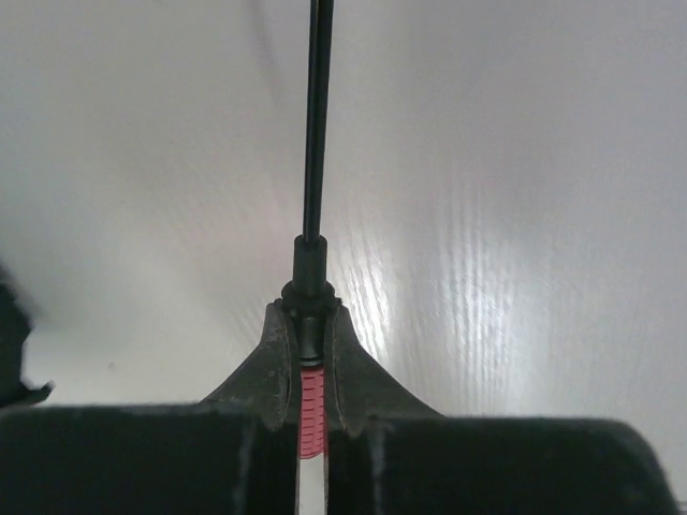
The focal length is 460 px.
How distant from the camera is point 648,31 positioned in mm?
142

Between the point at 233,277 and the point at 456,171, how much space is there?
110 millimetres

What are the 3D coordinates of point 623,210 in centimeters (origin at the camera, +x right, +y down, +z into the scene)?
(11.0, -1.8, 18.7)

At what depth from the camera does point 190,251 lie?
205 millimetres

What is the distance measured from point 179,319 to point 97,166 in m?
0.092

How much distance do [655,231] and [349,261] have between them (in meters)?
0.126

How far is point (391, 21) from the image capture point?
14.0cm

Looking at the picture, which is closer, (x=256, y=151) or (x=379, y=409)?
(x=379, y=409)

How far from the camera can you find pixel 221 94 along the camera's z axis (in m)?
0.156

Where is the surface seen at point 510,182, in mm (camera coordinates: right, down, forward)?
(63, -28, 179)

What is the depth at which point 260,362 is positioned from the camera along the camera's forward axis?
0.093 metres

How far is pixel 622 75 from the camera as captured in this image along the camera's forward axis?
0.151m

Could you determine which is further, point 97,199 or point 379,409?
point 97,199

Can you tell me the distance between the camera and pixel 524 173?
17.6 cm

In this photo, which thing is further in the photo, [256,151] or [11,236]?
[11,236]

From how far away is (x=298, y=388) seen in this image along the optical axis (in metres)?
0.082

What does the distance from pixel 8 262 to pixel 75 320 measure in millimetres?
46
